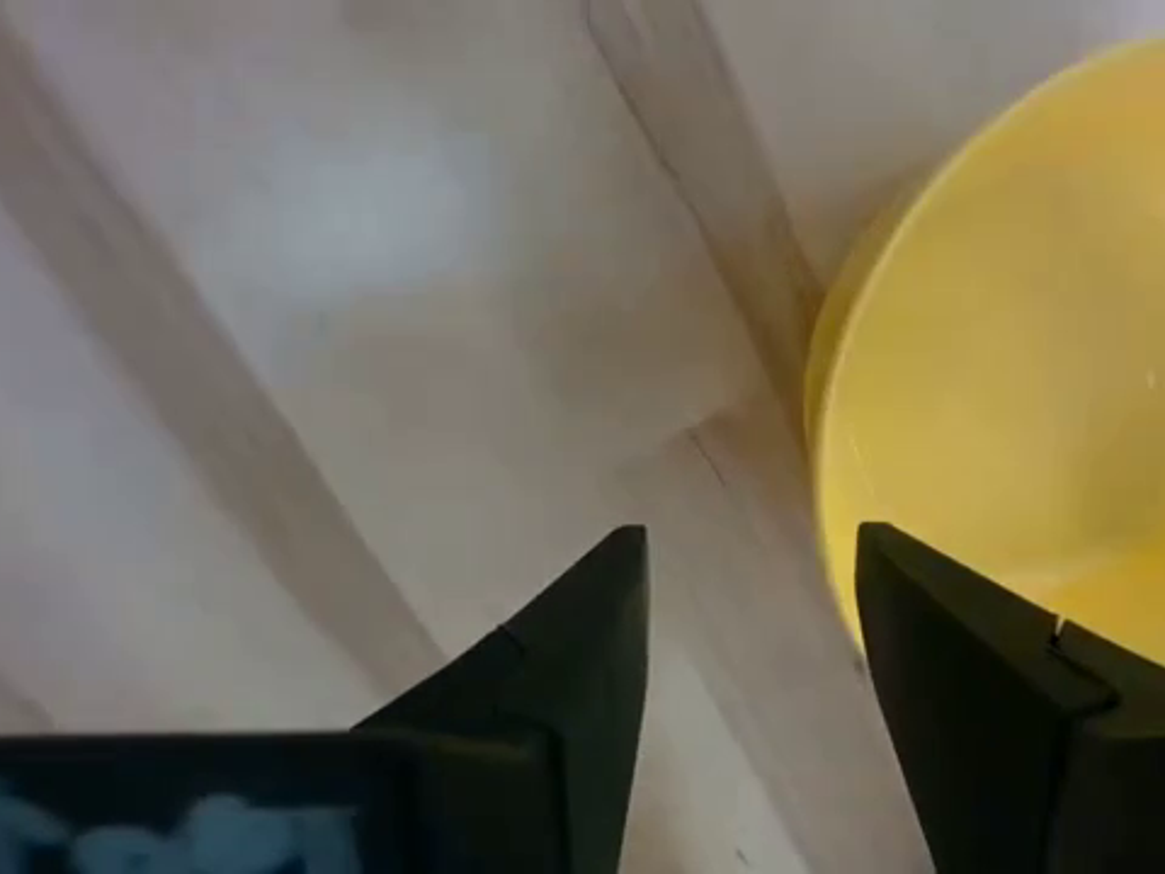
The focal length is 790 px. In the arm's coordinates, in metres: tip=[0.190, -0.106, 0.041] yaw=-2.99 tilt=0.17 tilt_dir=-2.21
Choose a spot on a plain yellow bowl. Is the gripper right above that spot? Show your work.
Plain yellow bowl: pixel (1144, 365)
Where the gripper would land: (710, 458)
Error right in the picture ≈ 0.093 m
Error up in the picture ≈ 0.019 m
Picture right, in the arm's axes = (cos(yaw), sin(yaw)) = (cos(-2.99), sin(-2.99)) = (-0.989, -0.151)
Picture up, in the arm's axes = (-sin(yaw), cos(yaw)) = (0.151, -0.989)
Move = error right × picture right + error up × picture up = 0.093 × (-0.989, -0.151) + 0.019 × (0.151, -0.989) = (-0.089, -0.033) m
Target = tip + move = (0.190, -0.106) + (-0.089, -0.033) = (0.101, -0.139) m
Distance to move = √((-0.089)² + (-0.033)²) = 0.095 m
Lined up (within 0.02 m)? 0.095 ≥ 0.02, so no
